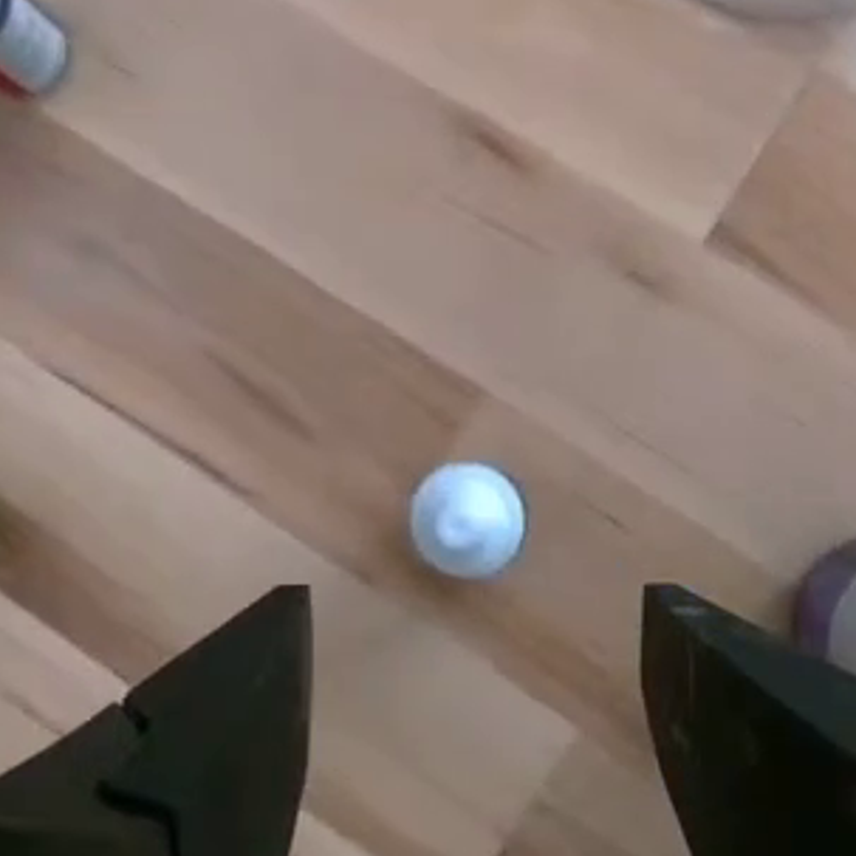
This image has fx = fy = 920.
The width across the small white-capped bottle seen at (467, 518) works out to 2 cm.
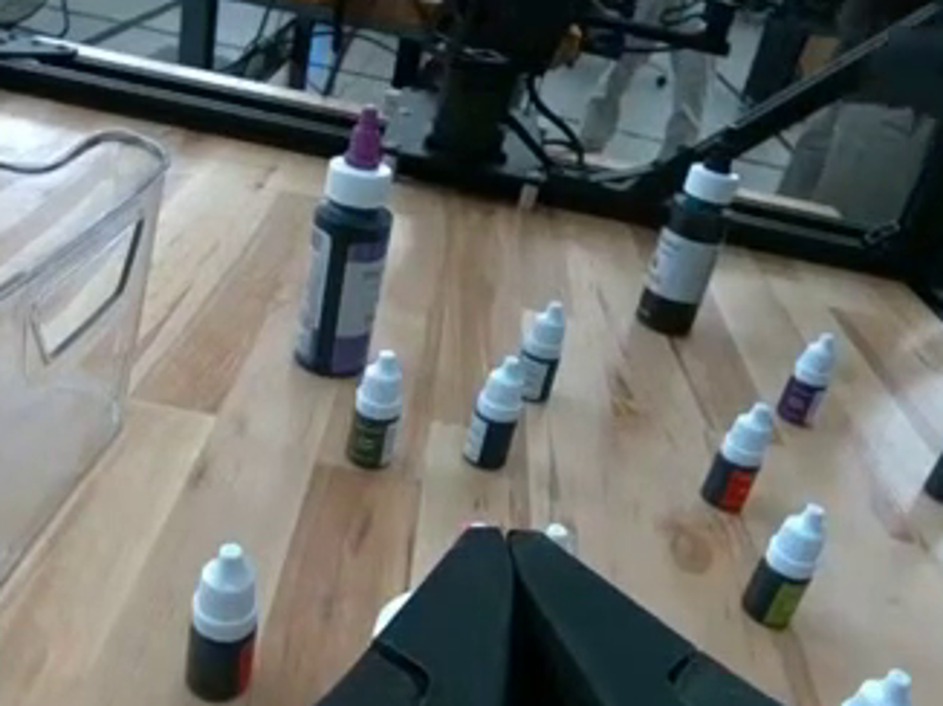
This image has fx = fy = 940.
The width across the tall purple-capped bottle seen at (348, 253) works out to 3 cm.
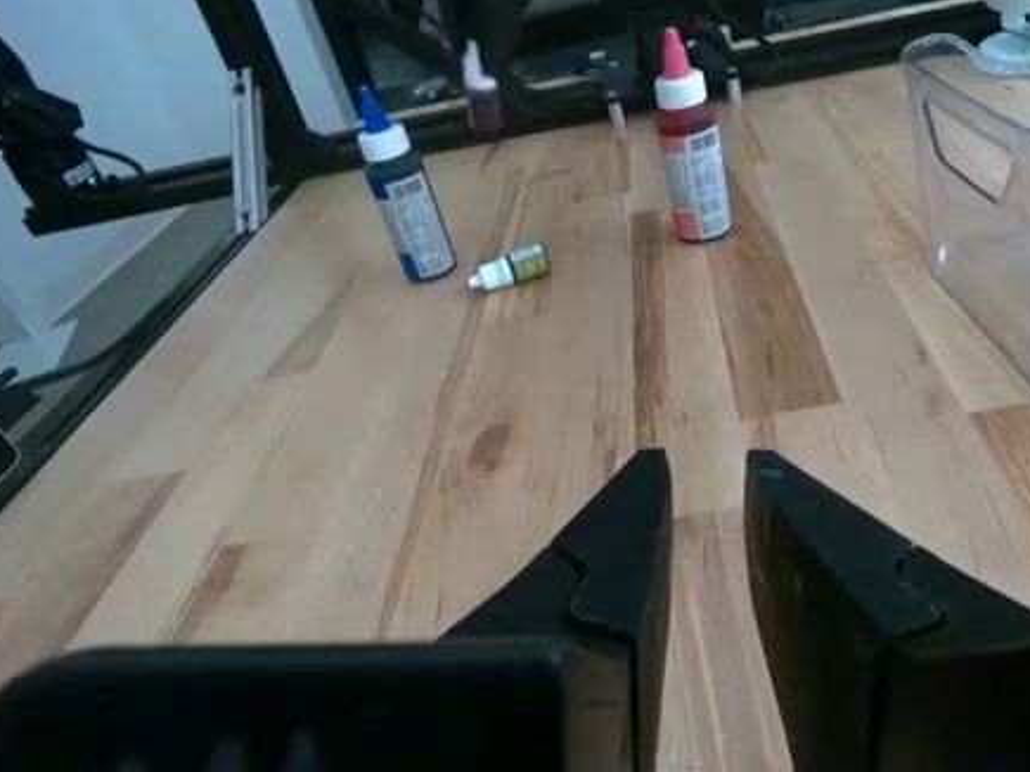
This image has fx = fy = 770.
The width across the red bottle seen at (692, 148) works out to 3 cm.
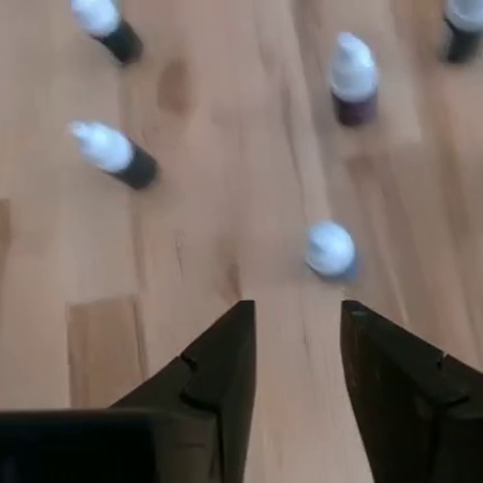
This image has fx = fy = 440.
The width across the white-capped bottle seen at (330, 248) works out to 2 cm.
